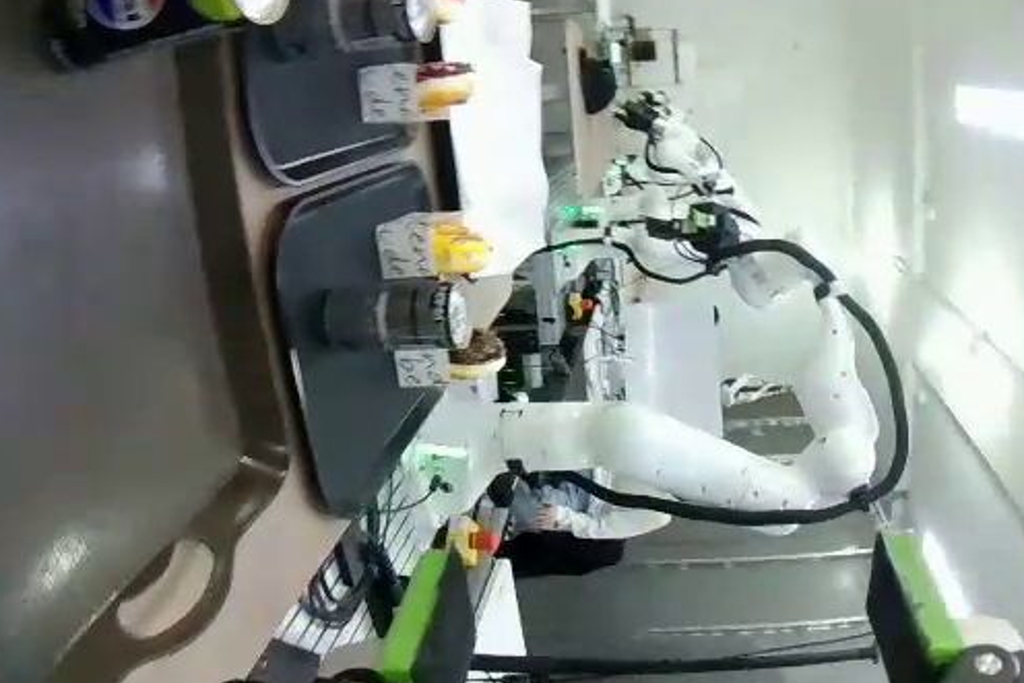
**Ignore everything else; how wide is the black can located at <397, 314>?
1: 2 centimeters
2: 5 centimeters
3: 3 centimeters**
2

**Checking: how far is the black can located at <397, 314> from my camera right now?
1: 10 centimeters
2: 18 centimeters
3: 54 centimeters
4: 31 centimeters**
3

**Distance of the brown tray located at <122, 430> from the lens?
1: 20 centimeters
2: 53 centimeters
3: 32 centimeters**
3

